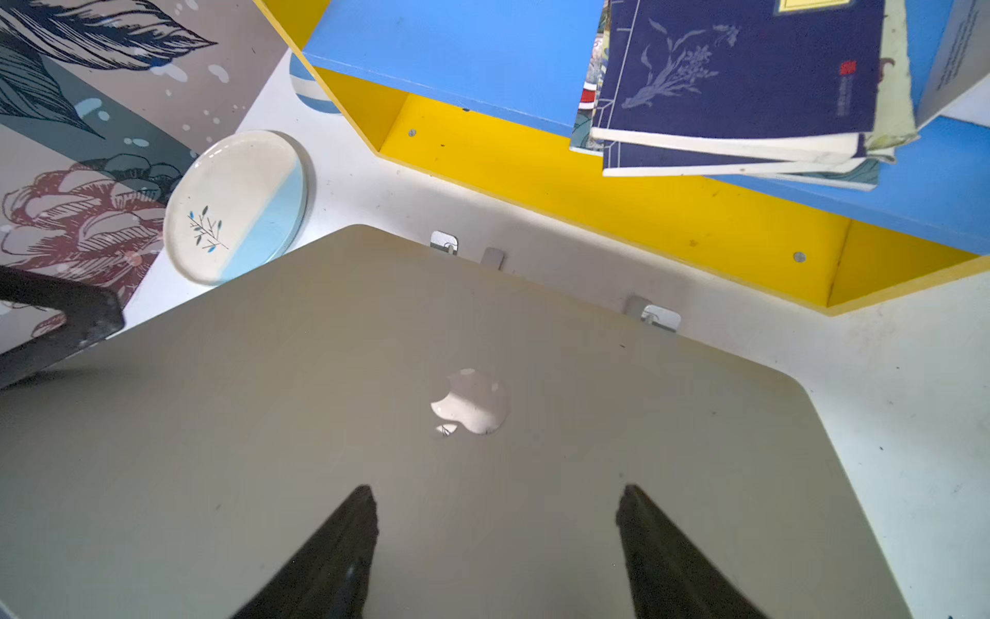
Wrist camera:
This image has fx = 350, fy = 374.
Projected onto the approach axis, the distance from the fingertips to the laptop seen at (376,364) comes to 6 cm.
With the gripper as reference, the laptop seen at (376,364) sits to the left.
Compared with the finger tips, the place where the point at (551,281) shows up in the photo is higher.
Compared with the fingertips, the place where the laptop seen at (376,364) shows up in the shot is higher.
